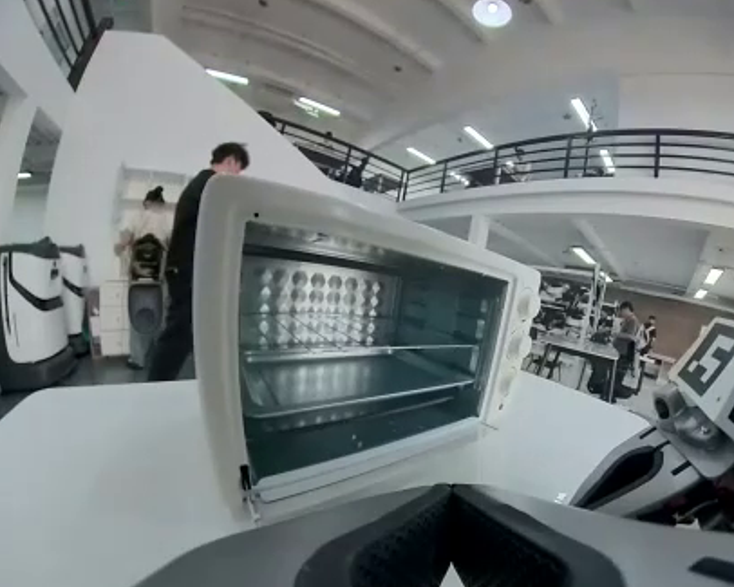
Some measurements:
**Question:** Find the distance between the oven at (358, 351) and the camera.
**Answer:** ~0.51 metres.

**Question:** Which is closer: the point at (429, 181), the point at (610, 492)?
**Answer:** The point at (610, 492).

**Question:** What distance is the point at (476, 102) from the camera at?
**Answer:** ~4.18 metres.

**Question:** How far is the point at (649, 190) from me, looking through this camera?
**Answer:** ~2.10 metres.

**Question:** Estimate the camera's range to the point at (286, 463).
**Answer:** ~0.26 metres.

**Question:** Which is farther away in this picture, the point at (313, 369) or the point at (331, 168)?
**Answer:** The point at (331, 168).

